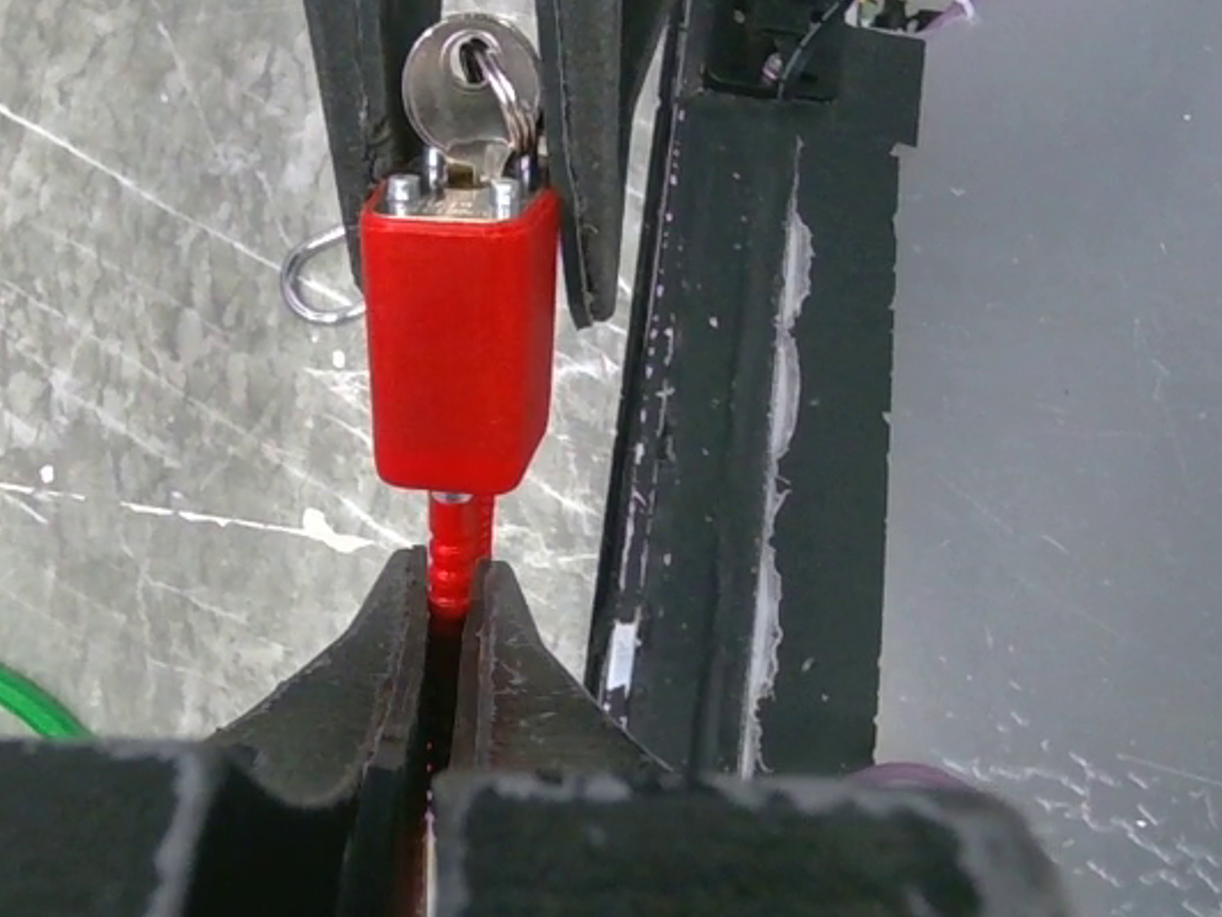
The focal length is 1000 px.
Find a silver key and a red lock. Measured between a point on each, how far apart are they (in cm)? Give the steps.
Silver key: pixel (469, 76), depth ≈ 9.9 cm
Red lock: pixel (455, 272), depth ≈ 9.6 cm
Difference in the image plane ≈ 2.0 cm
Depth difference = 9.9 − 9.6 = 0.3 cm
Straight-line distance = √(difference in the image plane² + depth difference²) = √(2.0² + 0.3²) = 2.0 cm
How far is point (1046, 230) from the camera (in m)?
0.492
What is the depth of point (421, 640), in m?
0.108
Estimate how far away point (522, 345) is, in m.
0.101
